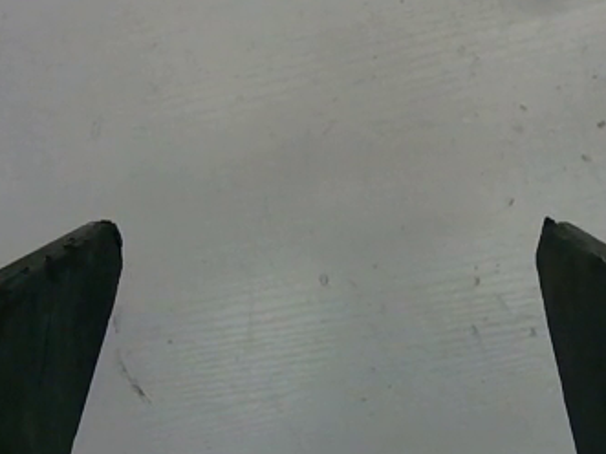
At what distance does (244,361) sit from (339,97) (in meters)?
0.12

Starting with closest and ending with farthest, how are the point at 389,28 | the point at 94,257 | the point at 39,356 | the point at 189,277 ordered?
the point at 39,356, the point at 94,257, the point at 389,28, the point at 189,277

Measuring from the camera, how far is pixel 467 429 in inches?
12.23

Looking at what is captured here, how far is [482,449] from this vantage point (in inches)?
12.23

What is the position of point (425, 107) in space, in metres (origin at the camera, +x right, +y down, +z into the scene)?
(0.052, -0.051, 0.298)

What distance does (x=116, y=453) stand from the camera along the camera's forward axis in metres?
0.34

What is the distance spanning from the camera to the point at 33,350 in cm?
11.9

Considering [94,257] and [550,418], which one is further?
[550,418]

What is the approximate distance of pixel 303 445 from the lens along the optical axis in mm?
323

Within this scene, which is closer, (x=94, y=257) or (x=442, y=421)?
(x=94, y=257)

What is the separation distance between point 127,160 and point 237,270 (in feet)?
0.23

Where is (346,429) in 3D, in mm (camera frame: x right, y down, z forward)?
(20, 87, 319)

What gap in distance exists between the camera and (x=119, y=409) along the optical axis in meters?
0.33

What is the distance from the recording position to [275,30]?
11.97 inches

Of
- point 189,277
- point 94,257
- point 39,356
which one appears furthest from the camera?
point 189,277

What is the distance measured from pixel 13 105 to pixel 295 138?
0.13m

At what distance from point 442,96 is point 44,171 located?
0.18 meters

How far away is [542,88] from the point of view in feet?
0.95

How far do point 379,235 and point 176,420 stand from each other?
12.2 centimetres

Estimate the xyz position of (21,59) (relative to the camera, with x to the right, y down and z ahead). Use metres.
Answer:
(-0.125, -0.075, 0.322)

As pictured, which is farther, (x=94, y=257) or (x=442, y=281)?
(x=442, y=281)

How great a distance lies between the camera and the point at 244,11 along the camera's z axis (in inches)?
12.02

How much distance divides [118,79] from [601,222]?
218 millimetres
